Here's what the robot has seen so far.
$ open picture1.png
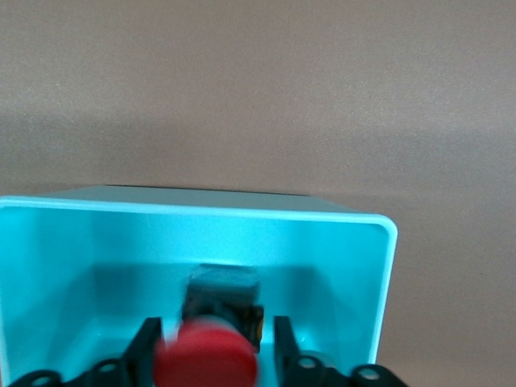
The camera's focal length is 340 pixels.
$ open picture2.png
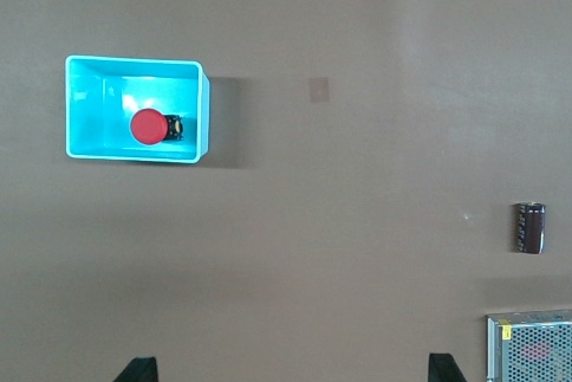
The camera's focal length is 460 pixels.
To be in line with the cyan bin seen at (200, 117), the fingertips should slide one hundred twenty-seven millimetres left.
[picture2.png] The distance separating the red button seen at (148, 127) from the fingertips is three hundred eighty-seven millimetres.
